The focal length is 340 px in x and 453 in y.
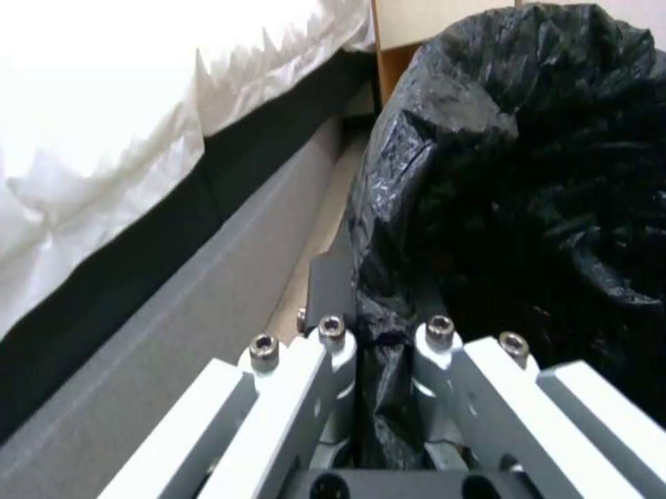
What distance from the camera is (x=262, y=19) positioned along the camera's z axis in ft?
2.009

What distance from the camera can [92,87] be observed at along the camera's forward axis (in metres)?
0.368

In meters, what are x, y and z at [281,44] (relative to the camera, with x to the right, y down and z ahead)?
(-0.099, -0.304, 0.667)

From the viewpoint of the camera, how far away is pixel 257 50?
60.1 centimetres

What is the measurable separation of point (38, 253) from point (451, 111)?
0.417 meters

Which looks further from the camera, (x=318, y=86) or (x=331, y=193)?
(x=331, y=193)

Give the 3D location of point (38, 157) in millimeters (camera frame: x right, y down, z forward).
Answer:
(-287, -68, 329)

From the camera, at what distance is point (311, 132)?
0.891m

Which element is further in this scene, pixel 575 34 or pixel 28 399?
pixel 28 399

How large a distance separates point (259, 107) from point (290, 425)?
0.638 metres

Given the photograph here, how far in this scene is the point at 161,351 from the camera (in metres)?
0.472

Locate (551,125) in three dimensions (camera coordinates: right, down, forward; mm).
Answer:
(96, -40, 145)

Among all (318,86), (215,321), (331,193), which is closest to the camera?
(215,321)

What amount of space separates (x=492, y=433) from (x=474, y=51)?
0.334ft

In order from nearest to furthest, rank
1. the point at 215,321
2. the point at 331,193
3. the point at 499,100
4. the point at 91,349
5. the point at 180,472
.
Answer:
the point at 180,472 → the point at 499,100 → the point at 91,349 → the point at 215,321 → the point at 331,193

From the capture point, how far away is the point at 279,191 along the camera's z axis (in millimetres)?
742

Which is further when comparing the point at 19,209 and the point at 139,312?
the point at 139,312

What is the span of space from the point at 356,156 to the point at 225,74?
2.698 ft

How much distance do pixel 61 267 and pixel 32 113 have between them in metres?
0.121

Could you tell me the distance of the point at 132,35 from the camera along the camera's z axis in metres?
0.408

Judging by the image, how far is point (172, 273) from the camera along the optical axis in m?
0.525

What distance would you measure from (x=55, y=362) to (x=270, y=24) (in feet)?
1.718

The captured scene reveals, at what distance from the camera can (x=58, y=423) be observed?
0.375 m
